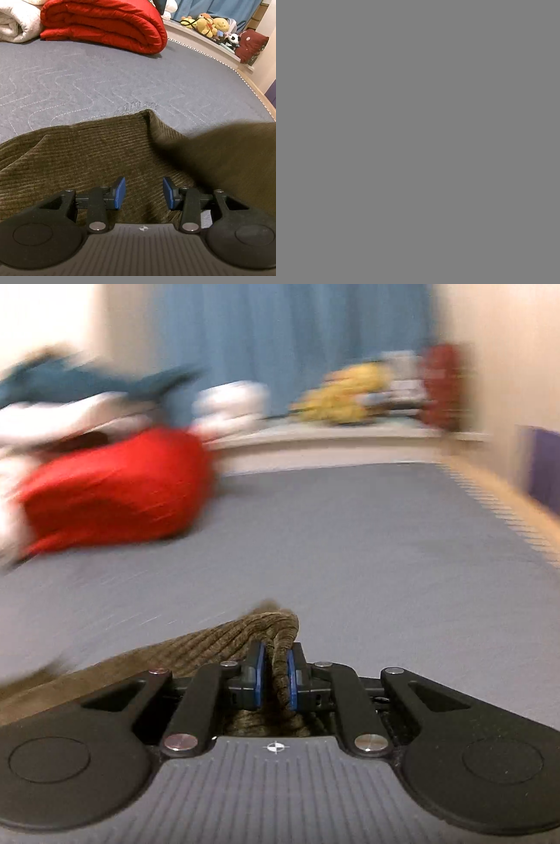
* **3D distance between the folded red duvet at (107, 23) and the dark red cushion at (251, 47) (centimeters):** 123.1
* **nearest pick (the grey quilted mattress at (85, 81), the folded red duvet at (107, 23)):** grey quilted mattress
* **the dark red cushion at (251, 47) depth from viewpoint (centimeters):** 93.2
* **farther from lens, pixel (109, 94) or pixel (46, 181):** pixel (109, 94)
